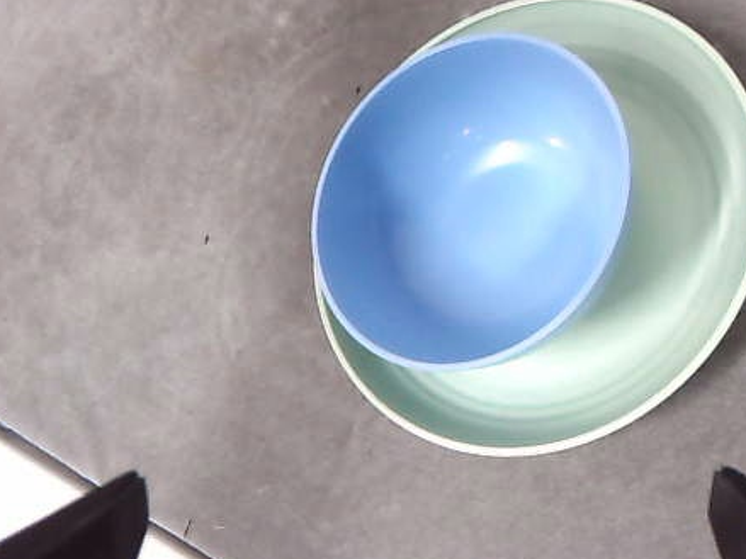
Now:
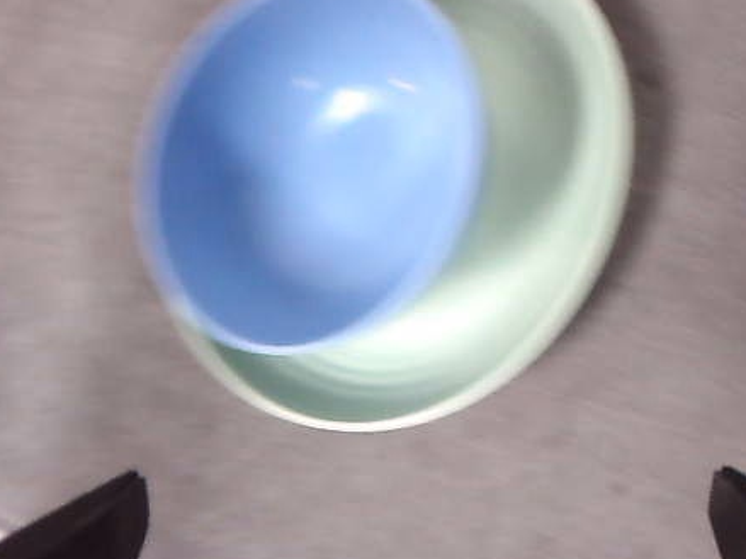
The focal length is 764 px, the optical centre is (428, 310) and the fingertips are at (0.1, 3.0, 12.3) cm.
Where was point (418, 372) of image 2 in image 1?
[547, 408]
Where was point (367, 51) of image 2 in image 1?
[526, 109]
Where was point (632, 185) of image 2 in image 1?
out of view
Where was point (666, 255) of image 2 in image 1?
out of view
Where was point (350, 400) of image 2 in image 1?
[480, 426]
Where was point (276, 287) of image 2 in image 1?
[419, 314]
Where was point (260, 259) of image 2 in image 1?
[407, 289]
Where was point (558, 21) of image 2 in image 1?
[703, 92]
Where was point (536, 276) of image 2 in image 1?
[668, 327]
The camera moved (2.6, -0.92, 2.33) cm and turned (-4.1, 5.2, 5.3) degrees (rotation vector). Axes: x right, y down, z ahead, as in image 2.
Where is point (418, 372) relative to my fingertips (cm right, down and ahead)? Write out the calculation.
In image 1: (547, 408)
Lens distortion: small
With the camera's turn undone = (547, 408) rotated by (4.1, -5.2, -5.3) degrees = (482, 344)
Shift in x = 482 - 418 = 64 px
Pixels from centre = 482 - 428 = 54 px
Depth = (focal length · move right - pixels from centre · move ahead) / shift = (764 · 2.6 - 54 · 2.33) / 64 = (1986.4 - 125.82) / 64 = 1860.58 / 64 = 29.1 cm
Right of the camera = (x - centre x) · depth / focal length = (418 - 428) · 29.1 / 764 = -0.4 cm
Down from the camera = (y - centre y) · depth / focal length = (372 - 310) · 29.1 / 764 = 2.4 cm
Offset = (right, down, depth) - fingertips = (-0.4, 2.4, 29.1) - (0.1, 3.0, 12.3) = (-0.5, -0.6, 16.8) cm
Would the fingertips close on that exact spot? no
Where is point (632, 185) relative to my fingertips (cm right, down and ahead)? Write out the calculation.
In image 1: out of view, so can't triangulate
Depth ≈ 27.8 cm
Right of the camera = (x - centre x) · depth / focal length = (632 - 428) · 27.8 / 764 = 7.4 cm
Down from the camera = (y - centre y) · depth / focal length = (185 - 310) · 27.8 / 764 = -4.5 cm
Offset = (right, down, depth) - fingertips = (7.4, -4.5, 27.8) - (0.1, 3.0, 12.3) = (7.3, -7.5, 15.5) cm
Would the fingertips close on that exact spot? no
